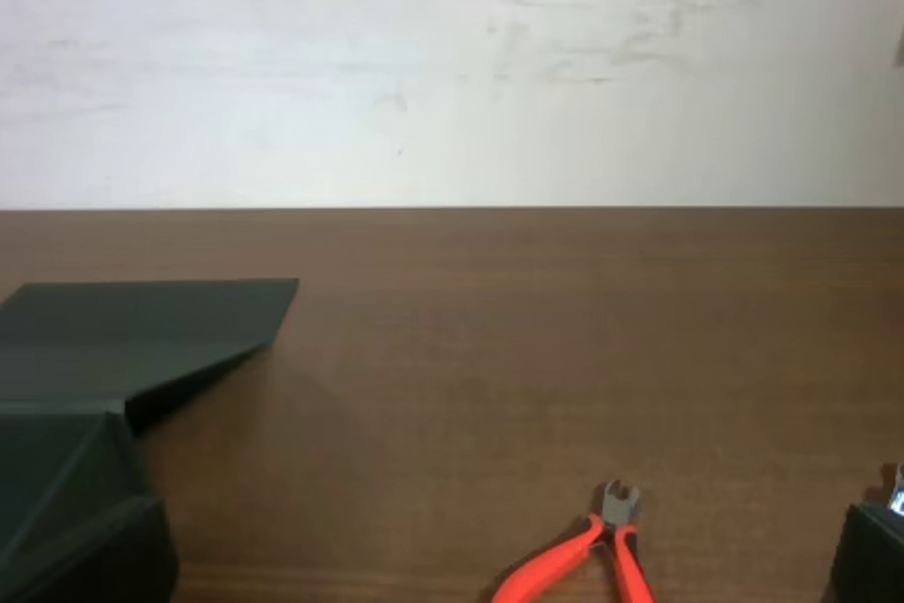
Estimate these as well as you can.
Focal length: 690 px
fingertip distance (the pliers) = 227mm
